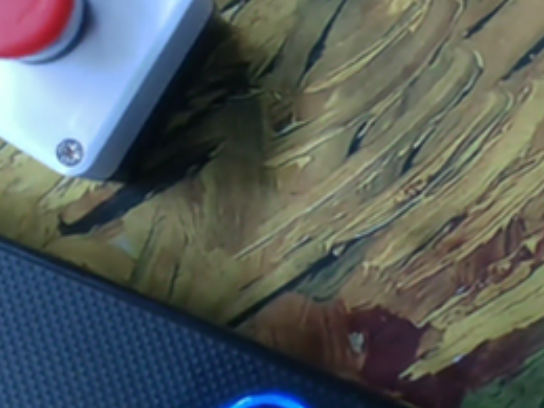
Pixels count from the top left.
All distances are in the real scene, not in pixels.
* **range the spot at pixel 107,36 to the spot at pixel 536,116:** 15.0 centimetres
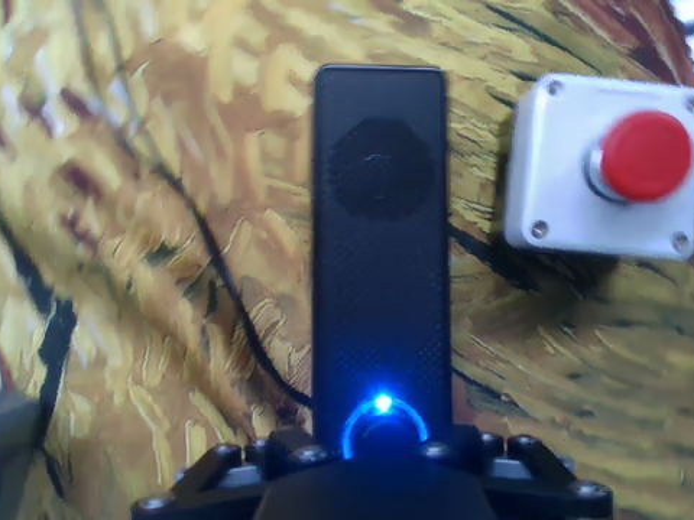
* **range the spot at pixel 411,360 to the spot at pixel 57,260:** 17.9 centimetres
